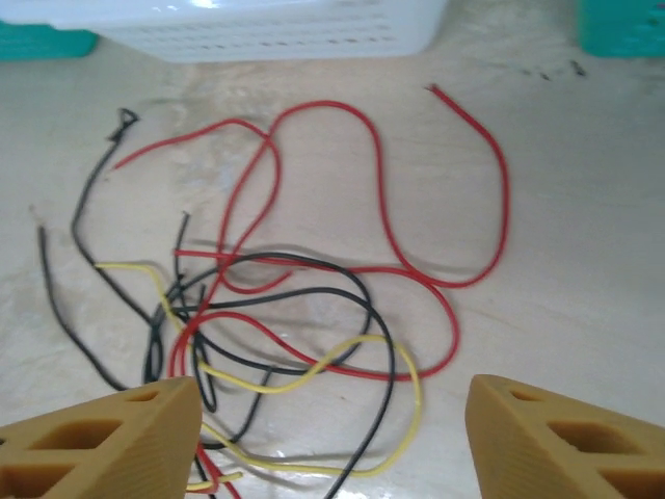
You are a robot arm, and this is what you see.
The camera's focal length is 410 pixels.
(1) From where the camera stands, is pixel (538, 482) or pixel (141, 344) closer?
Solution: pixel (538, 482)
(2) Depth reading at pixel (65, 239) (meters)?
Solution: 0.308
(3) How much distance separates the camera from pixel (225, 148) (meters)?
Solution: 0.277
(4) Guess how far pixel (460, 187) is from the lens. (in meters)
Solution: 0.226
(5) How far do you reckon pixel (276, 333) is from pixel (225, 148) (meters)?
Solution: 0.129
